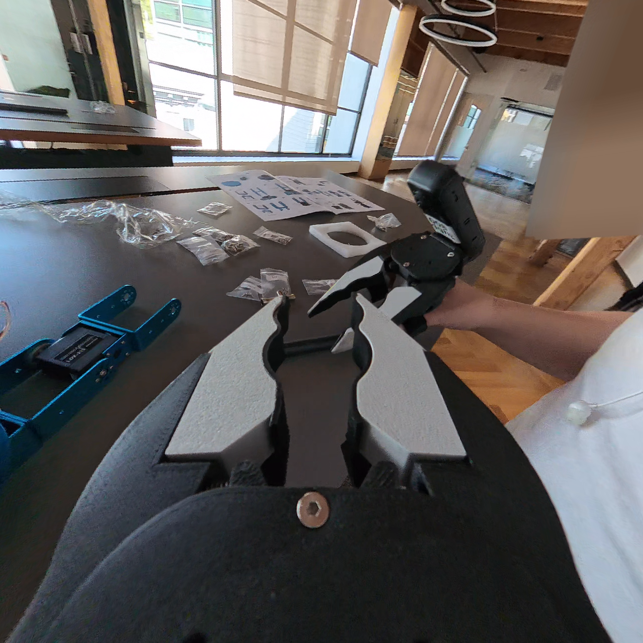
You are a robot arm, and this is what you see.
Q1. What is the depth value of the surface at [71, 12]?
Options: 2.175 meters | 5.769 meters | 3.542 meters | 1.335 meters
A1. 2.175 meters

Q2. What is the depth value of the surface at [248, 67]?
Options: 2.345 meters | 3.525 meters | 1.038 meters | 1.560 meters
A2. 3.525 meters

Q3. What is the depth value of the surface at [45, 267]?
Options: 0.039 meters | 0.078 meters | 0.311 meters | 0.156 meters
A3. 0.311 meters

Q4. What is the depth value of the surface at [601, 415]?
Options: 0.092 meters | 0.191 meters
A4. 0.191 meters

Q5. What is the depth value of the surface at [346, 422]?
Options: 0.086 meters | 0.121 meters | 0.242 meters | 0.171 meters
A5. 0.242 meters

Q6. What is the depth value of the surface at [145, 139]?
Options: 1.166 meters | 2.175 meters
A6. 1.166 meters

